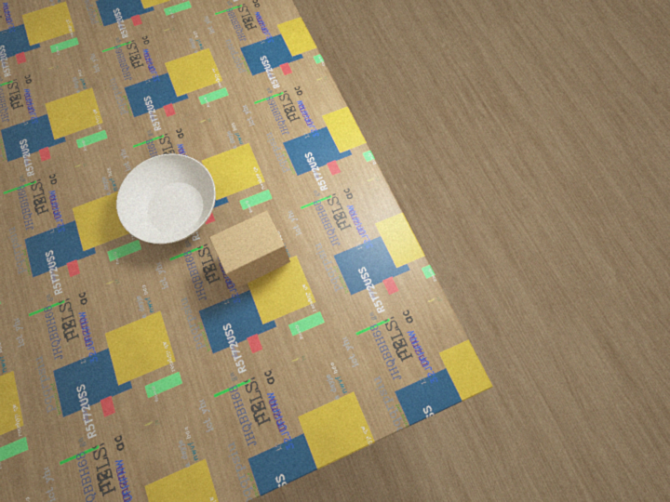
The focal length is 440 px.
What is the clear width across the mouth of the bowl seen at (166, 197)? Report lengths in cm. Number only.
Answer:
14.7
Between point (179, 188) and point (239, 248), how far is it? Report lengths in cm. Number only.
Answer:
19.1
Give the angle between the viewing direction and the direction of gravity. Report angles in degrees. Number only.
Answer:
18
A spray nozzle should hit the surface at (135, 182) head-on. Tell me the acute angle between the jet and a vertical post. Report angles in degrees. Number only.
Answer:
58
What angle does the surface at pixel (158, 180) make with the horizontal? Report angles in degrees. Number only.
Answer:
43
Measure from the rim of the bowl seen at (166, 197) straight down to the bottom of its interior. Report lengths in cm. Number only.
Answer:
4.0
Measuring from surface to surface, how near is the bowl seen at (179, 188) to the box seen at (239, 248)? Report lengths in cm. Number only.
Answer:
3.7
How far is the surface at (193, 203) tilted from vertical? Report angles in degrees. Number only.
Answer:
90
